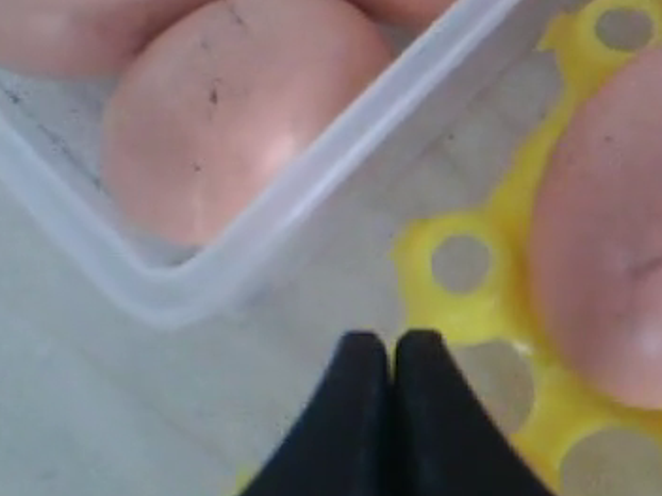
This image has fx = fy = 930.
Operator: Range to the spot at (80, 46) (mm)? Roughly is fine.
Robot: 173 millimetres.
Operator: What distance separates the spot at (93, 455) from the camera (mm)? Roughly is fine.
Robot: 189 millimetres.
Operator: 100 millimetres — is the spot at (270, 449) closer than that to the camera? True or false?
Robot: False.
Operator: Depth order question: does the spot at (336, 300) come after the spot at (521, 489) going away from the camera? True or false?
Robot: True.
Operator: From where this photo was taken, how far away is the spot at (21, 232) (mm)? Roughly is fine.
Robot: 203 millimetres.
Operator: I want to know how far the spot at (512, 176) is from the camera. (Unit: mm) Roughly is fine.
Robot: 162 millimetres.
